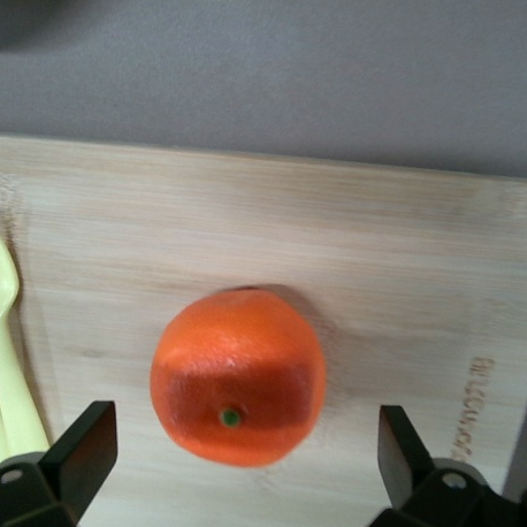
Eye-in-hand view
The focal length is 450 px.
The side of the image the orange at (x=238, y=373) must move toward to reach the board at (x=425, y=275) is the right.
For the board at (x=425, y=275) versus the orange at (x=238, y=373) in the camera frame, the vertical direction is up.
